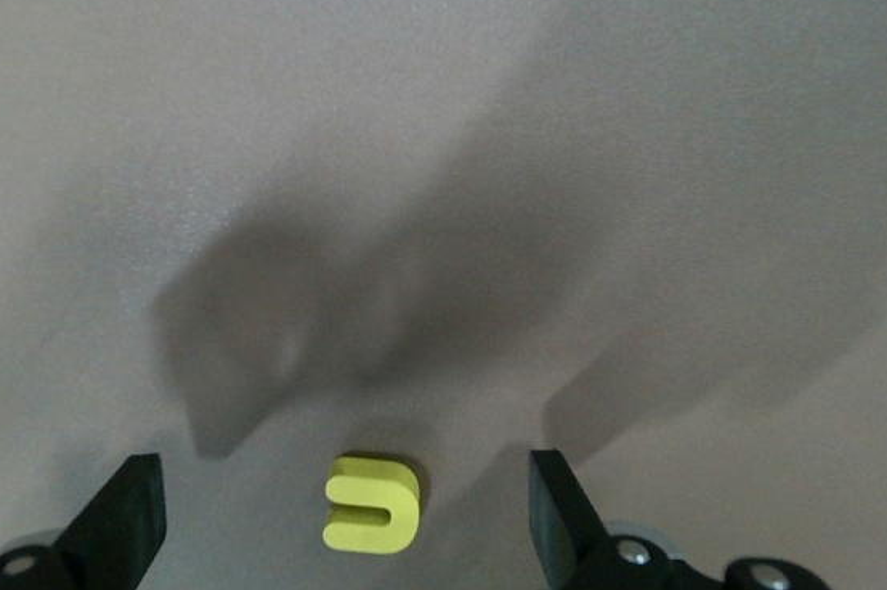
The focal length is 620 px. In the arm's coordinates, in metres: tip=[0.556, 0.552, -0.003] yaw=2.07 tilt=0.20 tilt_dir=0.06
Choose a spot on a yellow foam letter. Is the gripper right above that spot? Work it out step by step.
Yellow foam letter: pixel (372, 505)
Where the gripper would land: (347, 460)
Offset right in the picture ≈ 0.008 m
Offset up in the picture ≈ -0.006 m
Picture right, in the arm's axes = (cos(yaw), sin(yaw)) = (cos(2.07), sin(2.07)) = (-0.479, 0.878)
Picture up, in the arm's axes = (-sin(yaw), cos(yaw)) = (-0.878, -0.479)
Move = offset right * picture right + offset up * picture up = 0.008 * (-0.479, 0.878) + (-0.006) * (-0.878, -0.479) = (0.001, 0.010) m
Goal = tip + move = (0.556, 0.552) + (0.001, 0.010) = (0.557, 0.562) m
Distance to move = sqrt(0.001^2 + 0.010^2) = 0.010 m
Lined up (within 0.02 m)? 0.010 < 0.02, so yes
